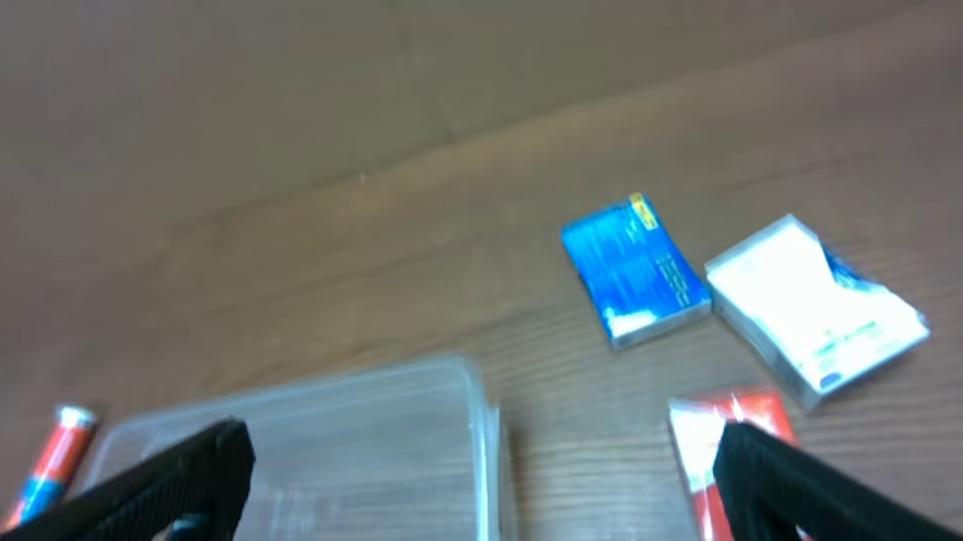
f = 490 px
**Question:** Suppose a fan blew on the box at (643, 284) from the side that faces the centre of the picture. Which way would it get pushed, left or right?
**Answer:** right

**Question:** Would the box at (643, 284) survive a crop that discards the right half of the image?
**Answer:** no

